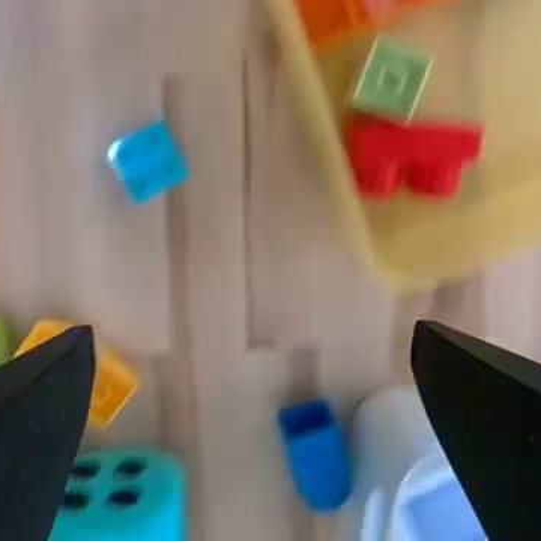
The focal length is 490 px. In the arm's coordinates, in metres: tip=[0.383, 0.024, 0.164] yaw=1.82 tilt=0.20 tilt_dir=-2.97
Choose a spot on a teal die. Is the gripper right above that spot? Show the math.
Teal die: pixel (122, 505)
Spot straight below the gripper: (232, 252)
Error right in the image ≈ -0.058 m
Error up in the image ≈ -0.126 m
Image right, in the arm's axes = (cos(yaw), sin(yaw)) = (cos(1.82), sin(1.82)) = (-0.247, 0.969)
Image up, in the arm's axes = (-sin(yaw), cos(yaw)) = (-0.969, -0.247)
Move = error right * image right + error up * image up = -0.058 * (-0.247, 0.969) + (-0.126) * (-0.969, -0.247) = (0.136, -0.025) m
Target = tip + move = (0.383, 0.024) + (0.136, -0.025) = (0.519, -0.001) m
Distance to move = sqrt(0.136^2 + (-0.025)^2) = 0.138 m
Lined up (within 0.02 m)? 0.138 >= 0.02, so no
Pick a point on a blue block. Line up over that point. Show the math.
Blue block: pixel (146, 158)
Spot straight below the gripper: (232, 252)
Error right in the image ≈ -0.045 m
Error up in the image ≈ 0.051 m
Image right, in the arm's axes = (cos(yaw), sin(yaw)) = (cos(1.82), sin(1.82)) = (-0.247, 0.969)
Image up, in the arm's axes = (-sin(yaw), cos(yaw)) = (-0.969, -0.247)
Move = error right * image right + error up * image up = -0.045 * (-0.247, 0.969) + 0.051 * (-0.969, -0.247) = (-0.038, -0.056) m
Target = tip + move = (0.383, 0.024) + (-0.038, -0.056) = (0.345, -0.032) m
Distance to move = sqrt((-0.038)^2 + (-0.056)^2) = 0.068 m
Lined up before the move (within 0.02 m)? 0.068 >= 0.02, so no
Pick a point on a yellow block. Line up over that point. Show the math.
Yellow block: pixel (116, 377)
Spot straight below the gripper: (232, 252)
Error right in the image ≈ -0.064 m
Error up in the image ≈ -0.066 m
Image right, in the arm's axes = (cos(yaw), sin(yaw)) = (cos(1.82), sin(1.82)) = (-0.247, 0.969)
Image up, in the arm's axes = (-sin(yaw), cos(yaw)) = (-0.969, -0.247)
Move = error right * image right + error up * image up = -0.064 * (-0.247, 0.969) + (-0.066) * (-0.969, -0.247) = (0.080, -0.046) m
Target = tip + move = (0.383, 0.024) + (0.080, -0.046) = (0.463, -0.022) m
Distance to move = sqrt(0.080^2 + (-0.046)^2) = 0.092 m
Lined up before the move (within 0.02 m)? 0.092 >= 0.02, so no
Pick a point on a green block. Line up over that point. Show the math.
Green block: pixel (392, 80)
Spot straight below the gripper: (232, 252)
Error right in the image ≈ 0.081 m
Error up in the image ≈ 0.090 m
Image right, in the arm's axes = (cos(yaw), sin(yaw)) = (cos(1.82), sin(1.82)) = (-0.247, 0.969)
Image up, in the arm's axes = (-sin(yaw), cos(yaw)) = (-0.969, -0.247)
Move = error right * image right + error up * image up = 0.081 * (-0.247, 0.969) + 0.090 * (-0.969, -0.247) = (-0.107, 0.056) m
Target = tip + move = (0.383, 0.024) + (-0.107, 0.056) = (0.276, 0.080) m
Distance to move = sqrt((-0.107)^2 + 0.056^2) = 0.121 m
Lined up before the move (within 0.02 m)? 0.121 >= 0.02, so no
